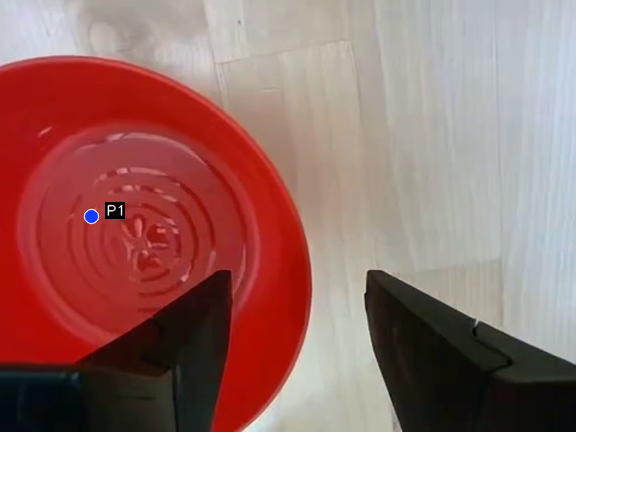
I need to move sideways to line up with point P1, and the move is 7.1 centimeters to the left.
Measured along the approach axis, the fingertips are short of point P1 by 4.2 centimeters.
